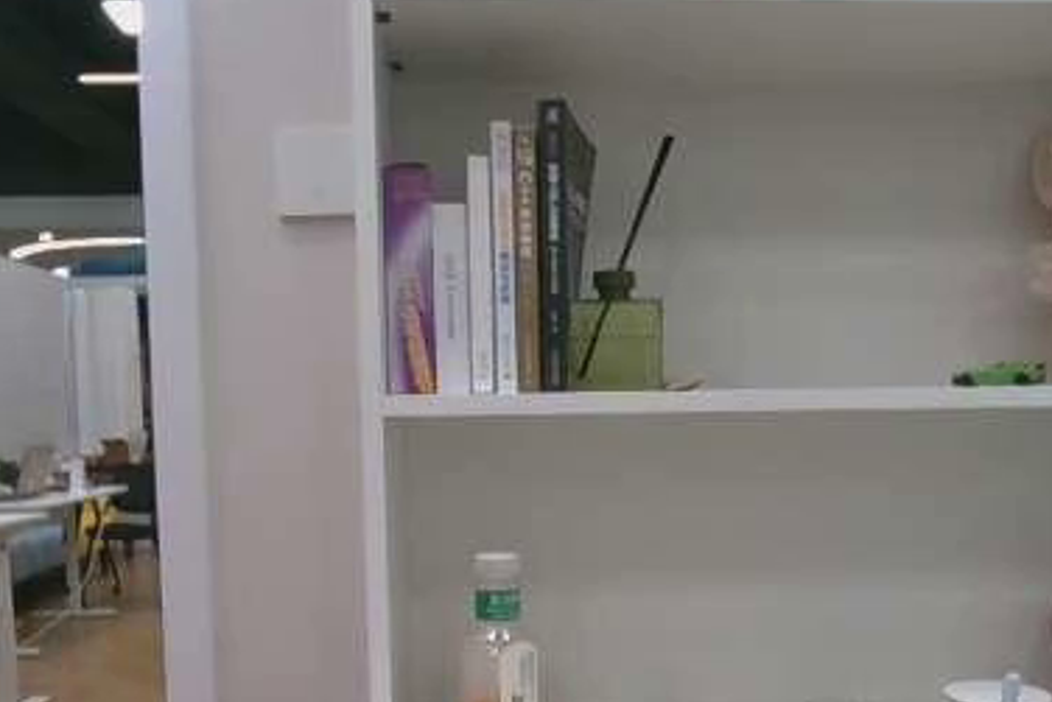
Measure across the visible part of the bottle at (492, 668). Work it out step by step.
Actual span: about 6.6 cm
Edges: (463, 668), (538, 668)
Apparent span = 538 - 463 = 75 px
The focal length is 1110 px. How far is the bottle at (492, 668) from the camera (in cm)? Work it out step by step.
Distance = focal length * actual span / apparent span = 1110 * 6.6 / 75 = 97.7 cm
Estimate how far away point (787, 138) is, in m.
1.154
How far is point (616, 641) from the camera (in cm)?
119.7
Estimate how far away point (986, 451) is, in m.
1.197
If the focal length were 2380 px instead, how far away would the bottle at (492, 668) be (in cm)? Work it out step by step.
Distance = focal length * actual span / apparent span = 2380 * 6.6 / 75 = 209.4 cm
